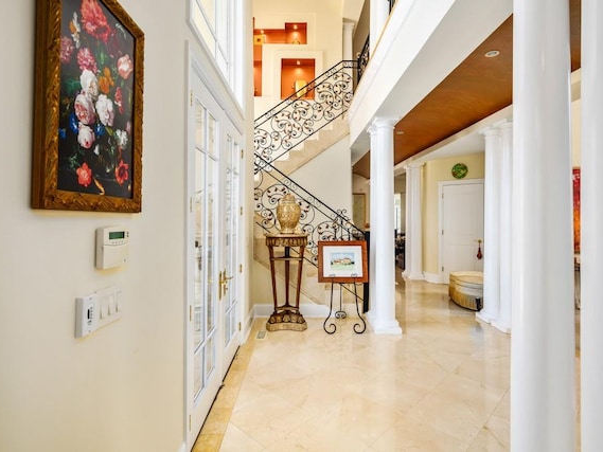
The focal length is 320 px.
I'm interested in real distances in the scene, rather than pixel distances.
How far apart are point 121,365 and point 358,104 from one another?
4.77m

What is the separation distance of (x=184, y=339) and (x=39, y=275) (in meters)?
1.19

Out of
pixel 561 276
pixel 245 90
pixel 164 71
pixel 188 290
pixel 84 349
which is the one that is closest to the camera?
pixel 84 349

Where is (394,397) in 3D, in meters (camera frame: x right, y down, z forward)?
(0.76, 1.40, 2.62)

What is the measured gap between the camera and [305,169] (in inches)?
243

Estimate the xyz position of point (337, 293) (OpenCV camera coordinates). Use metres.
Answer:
(0.55, 1.03, 4.89)

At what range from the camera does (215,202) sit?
8.91ft

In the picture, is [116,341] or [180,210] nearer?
[116,341]

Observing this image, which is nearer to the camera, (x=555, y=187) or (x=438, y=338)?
(x=555, y=187)

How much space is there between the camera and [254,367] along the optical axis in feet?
10.4

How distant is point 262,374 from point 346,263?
1.77 metres

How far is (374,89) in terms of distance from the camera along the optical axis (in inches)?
156

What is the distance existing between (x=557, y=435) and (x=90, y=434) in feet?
5.62

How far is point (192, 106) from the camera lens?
2.04m

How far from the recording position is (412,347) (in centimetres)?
366

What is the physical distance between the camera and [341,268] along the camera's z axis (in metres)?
4.22

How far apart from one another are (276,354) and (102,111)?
303cm

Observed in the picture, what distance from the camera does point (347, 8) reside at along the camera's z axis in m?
7.49

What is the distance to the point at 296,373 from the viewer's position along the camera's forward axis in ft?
10.1

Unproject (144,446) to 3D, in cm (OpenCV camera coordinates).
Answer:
(-69, 97, 144)

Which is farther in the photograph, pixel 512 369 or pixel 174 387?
pixel 174 387

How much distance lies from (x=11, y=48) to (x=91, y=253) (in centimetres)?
59

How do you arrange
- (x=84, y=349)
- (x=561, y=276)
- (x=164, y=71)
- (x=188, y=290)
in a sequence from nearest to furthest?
1. (x=84, y=349)
2. (x=561, y=276)
3. (x=164, y=71)
4. (x=188, y=290)
